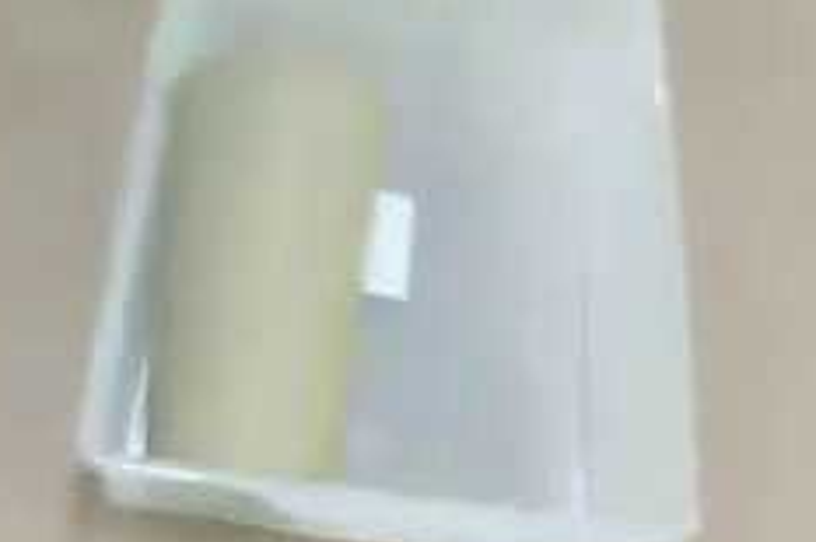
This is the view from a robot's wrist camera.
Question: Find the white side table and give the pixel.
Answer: White side table not visible.

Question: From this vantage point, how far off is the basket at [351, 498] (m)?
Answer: 0.404 m.

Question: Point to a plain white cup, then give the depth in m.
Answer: Not visible.

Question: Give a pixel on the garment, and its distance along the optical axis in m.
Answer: Not found.

